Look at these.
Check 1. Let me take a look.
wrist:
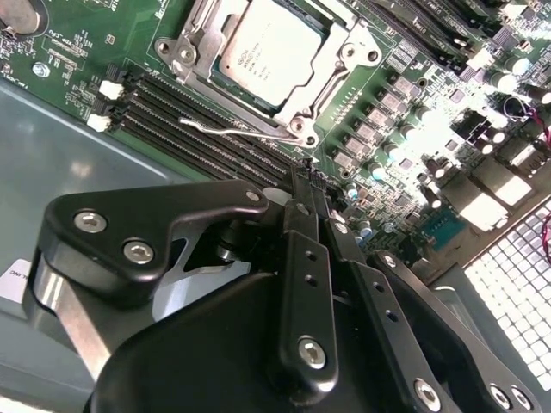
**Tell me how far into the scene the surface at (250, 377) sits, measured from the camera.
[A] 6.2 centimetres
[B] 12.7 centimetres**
[A] 6.2 centimetres

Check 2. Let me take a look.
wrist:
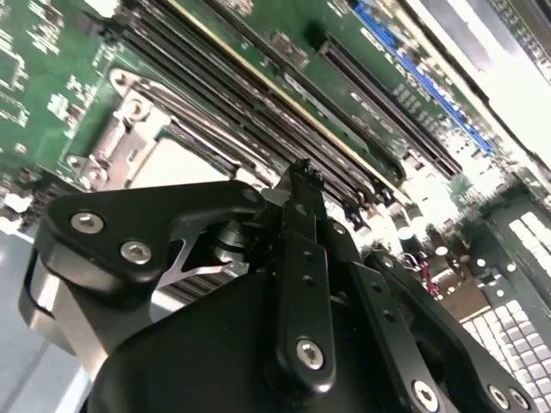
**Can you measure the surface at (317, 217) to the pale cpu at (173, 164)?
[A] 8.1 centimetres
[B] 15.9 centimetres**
[A] 8.1 centimetres

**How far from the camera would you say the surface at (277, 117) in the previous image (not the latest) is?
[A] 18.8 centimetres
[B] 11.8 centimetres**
[A] 18.8 centimetres

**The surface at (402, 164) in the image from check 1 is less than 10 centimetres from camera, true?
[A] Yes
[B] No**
[B] No

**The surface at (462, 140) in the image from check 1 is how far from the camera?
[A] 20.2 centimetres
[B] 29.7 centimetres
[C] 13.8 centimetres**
[A] 20.2 centimetres

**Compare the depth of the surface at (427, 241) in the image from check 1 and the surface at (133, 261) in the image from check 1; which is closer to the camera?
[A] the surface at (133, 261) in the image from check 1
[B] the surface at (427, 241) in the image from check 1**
[A] the surface at (133, 261) in the image from check 1

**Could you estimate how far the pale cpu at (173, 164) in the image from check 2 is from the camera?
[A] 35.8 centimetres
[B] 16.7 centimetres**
[B] 16.7 centimetres

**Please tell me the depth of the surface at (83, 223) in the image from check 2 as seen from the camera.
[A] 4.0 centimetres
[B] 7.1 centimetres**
[B] 7.1 centimetres

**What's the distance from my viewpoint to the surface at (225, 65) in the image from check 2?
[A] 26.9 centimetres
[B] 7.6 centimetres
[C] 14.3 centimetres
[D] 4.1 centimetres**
[C] 14.3 centimetres

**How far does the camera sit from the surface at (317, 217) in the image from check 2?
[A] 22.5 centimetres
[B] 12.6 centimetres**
[B] 12.6 centimetres

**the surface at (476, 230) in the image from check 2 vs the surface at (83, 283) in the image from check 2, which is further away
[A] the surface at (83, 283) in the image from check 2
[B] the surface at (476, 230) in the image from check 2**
[B] the surface at (476, 230) in the image from check 2

